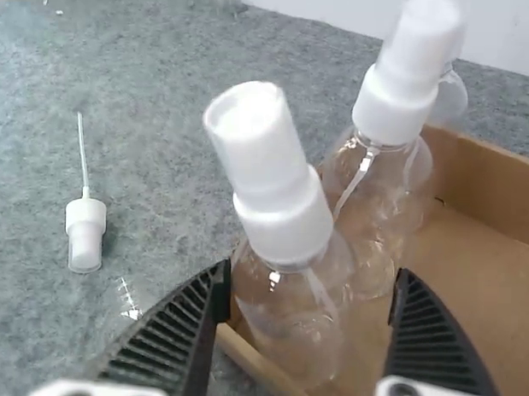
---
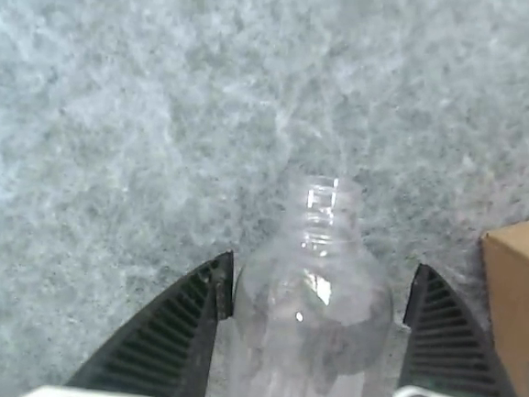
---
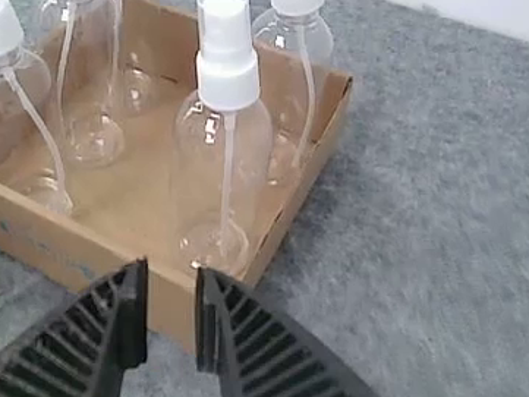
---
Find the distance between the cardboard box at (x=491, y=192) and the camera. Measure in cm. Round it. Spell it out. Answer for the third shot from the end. Twenty centimetres
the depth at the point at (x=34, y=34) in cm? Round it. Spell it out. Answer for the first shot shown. Forty-two centimetres
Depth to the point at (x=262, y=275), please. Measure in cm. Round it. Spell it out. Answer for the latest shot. Thirty-three centimetres
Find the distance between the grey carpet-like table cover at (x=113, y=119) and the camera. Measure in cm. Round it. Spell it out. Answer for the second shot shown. Twelve centimetres
